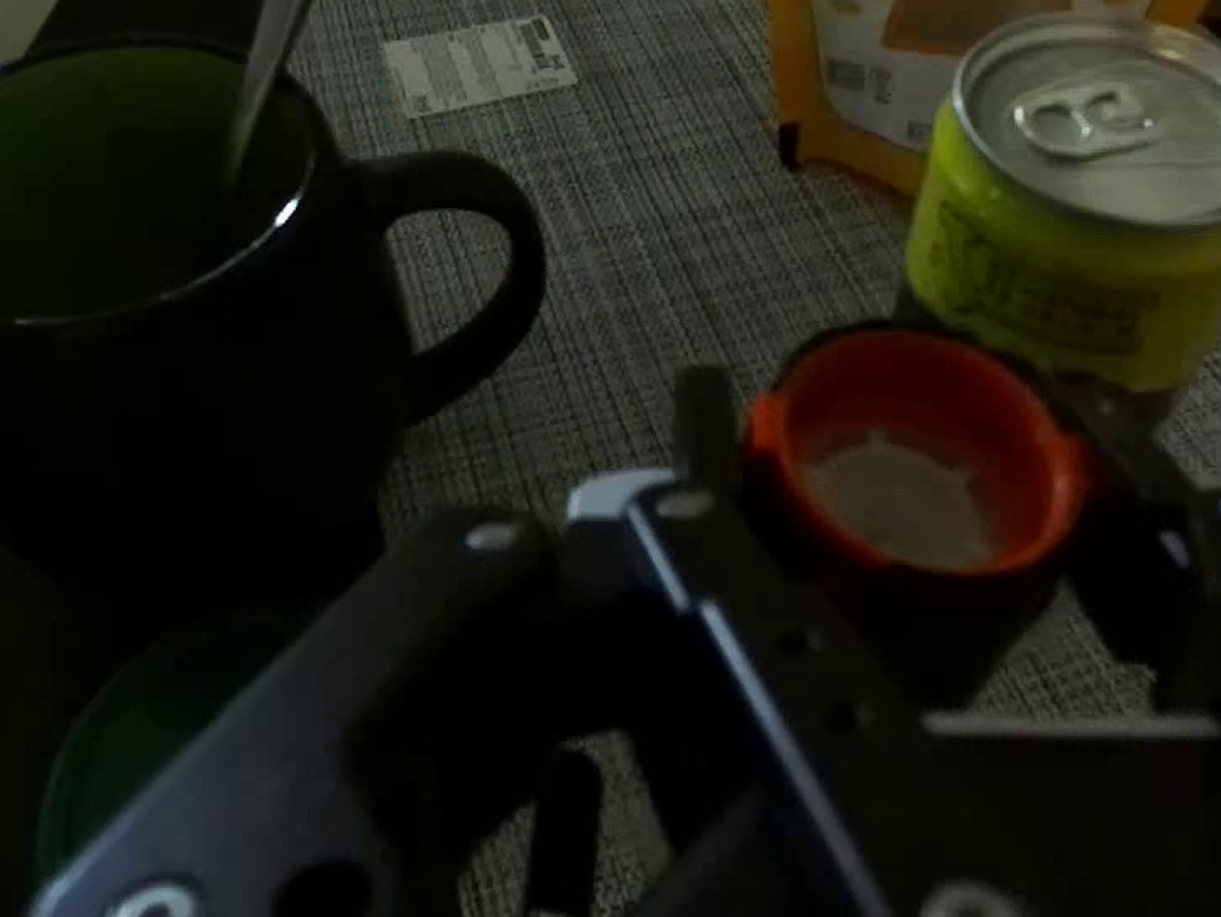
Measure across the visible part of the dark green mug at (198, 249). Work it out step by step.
True size ≈ 11.4 cm
Edges: (41, 565), (285, 76)
Apparent size = √((285 - 41)² + (565 - 76)²) = 546 px
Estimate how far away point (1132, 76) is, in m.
0.21
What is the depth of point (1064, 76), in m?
0.20
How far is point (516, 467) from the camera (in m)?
0.32
